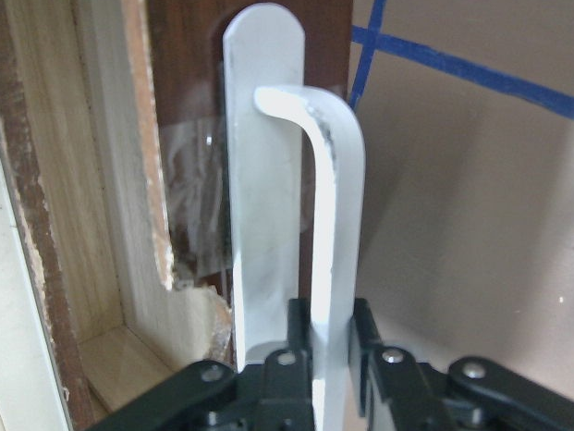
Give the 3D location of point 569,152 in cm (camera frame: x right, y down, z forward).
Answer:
(14.0, -3.1, 21.1)

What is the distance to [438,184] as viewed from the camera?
267mm

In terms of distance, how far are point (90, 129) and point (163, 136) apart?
0.973ft

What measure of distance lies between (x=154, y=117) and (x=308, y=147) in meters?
0.05

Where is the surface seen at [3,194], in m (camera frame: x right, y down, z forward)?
(-0.122, -0.009, 0.188)

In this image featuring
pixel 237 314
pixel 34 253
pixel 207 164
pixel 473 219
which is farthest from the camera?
pixel 473 219

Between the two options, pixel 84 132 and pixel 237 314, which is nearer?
pixel 237 314

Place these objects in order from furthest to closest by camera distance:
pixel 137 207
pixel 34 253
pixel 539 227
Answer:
1. pixel 137 207
2. pixel 539 227
3. pixel 34 253

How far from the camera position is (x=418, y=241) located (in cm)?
29.0

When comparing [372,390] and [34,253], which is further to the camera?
[34,253]

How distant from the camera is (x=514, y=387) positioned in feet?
0.32

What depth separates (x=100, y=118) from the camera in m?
0.36

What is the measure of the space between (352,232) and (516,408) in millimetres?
57

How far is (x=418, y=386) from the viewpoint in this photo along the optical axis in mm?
93

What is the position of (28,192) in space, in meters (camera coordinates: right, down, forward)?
(-0.111, -0.010, 0.189)

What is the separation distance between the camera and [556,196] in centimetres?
22.0

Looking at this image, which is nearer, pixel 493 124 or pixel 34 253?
pixel 34 253

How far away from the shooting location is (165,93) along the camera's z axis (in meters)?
0.11

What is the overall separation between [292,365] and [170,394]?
0.097 ft

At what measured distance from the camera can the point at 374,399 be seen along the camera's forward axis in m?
0.10

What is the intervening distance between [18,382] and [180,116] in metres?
0.18

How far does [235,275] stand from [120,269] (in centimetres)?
32.3

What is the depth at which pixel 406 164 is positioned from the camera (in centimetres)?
28.0
